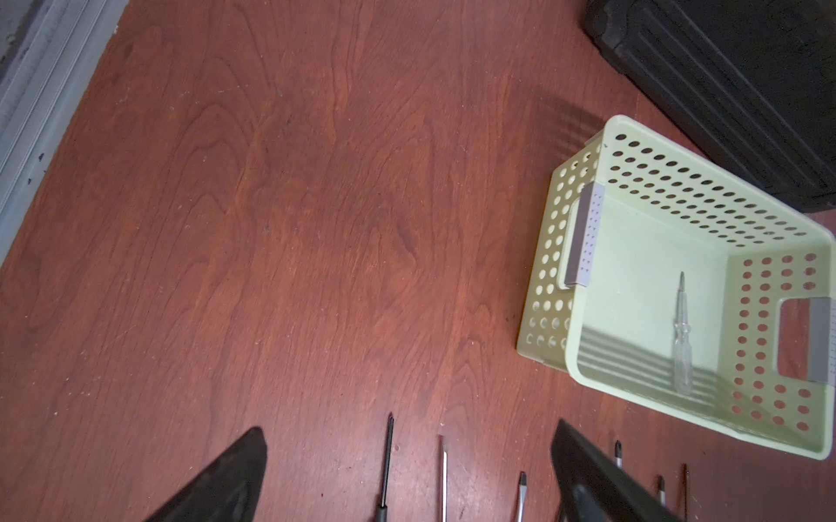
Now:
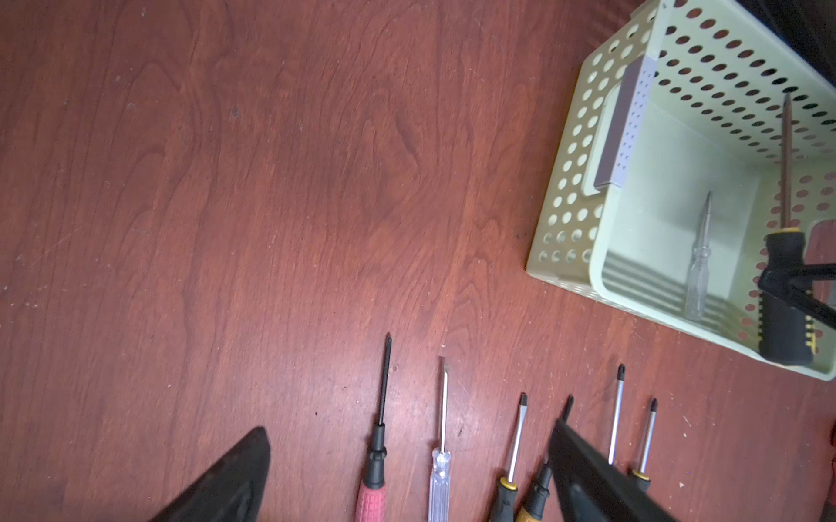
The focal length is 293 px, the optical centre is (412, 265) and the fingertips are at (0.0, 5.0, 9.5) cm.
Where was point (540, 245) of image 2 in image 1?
[527, 327]
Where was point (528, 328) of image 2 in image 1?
[522, 405]
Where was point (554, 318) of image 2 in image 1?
[547, 394]
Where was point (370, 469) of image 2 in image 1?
out of view
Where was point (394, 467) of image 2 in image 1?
out of view
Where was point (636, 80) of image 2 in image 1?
[590, 201]
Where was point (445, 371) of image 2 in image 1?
[445, 450]
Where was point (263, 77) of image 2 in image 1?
[291, 200]
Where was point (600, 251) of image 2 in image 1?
[573, 341]
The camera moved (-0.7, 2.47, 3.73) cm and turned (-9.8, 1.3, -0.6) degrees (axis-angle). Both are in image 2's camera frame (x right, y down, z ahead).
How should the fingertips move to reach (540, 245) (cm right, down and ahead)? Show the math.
In image 1: (527, 327)
Lens distortion: small, but non-square pixels can throw off triangulation
Estimated depth ≈ 24.8 cm
Right of the camera = (x − centre x) × depth ÷ focal length = (540 − 412) × 24.8 ÷ 293 = 10.8 cm
Down from the camera = (y − centre y) × depth ÷ focal length = (245 − 265) × 24.8 ÷ 293 = -1.7 cm
Offset = (right, down, depth) − fingertips = (10.8, -1.7, 24.8) − (0.0, 5.0, 9.5) = (10.8, -6.7, 15.3) cm
If I closed now, would that point be between the fingertips? no
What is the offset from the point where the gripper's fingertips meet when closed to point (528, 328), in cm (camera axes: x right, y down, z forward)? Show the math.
In image 1: (522, 405)
Lens distortion: small
Corrected for the turn = (522, 405) rotated by (9.8, -1.3, 0.6) degrees = (507, 348)
Parallax in x = 507 − 528 = -21 px
Pixels from centre = 507 − 412 = 95 px
Depth = (focal length × move right − pixels from centre × move ahead) ÷ parallax = (293 × (-0.7) − 95 × 3.73) ÷ (-21) = (-205.1 − 354.35) ÷ (-21) = -559.45 ÷ (-21) = 26.6 cm
Right of the camera ≈ 10.5 cm
Down from the camera ≈ 5.4 cm
Offset = (right, down, depth) − fingertips = (10.5, 5.4, 26.6) − (0.0, 5.0, 9.5) = (10.5, 0.4, 17.1) cm
If I closed now, would that point be between the fingertips? no
